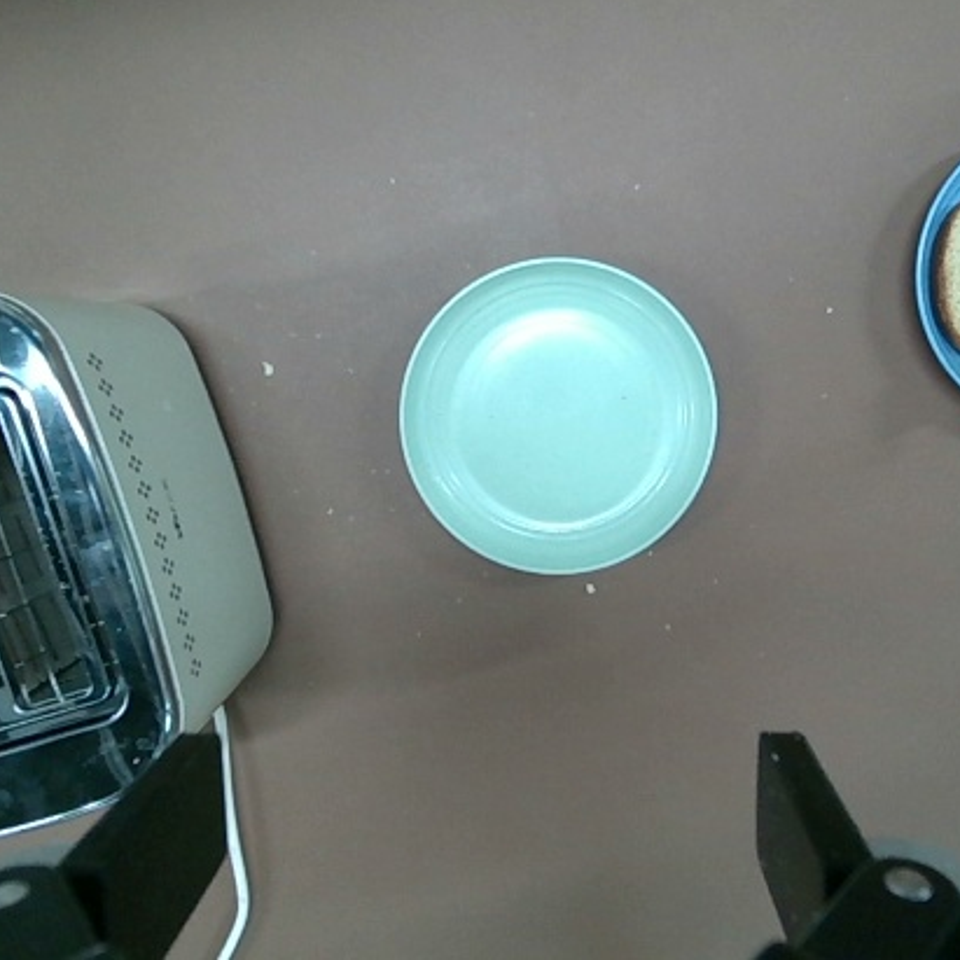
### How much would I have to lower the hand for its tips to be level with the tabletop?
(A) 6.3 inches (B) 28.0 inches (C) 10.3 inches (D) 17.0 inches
D

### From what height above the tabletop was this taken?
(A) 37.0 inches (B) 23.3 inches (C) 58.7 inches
B

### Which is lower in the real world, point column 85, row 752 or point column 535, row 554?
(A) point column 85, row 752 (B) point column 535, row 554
B

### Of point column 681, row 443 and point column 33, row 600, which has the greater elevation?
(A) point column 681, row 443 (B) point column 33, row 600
B

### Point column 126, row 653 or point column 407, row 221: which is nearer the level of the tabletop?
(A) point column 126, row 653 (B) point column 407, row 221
B

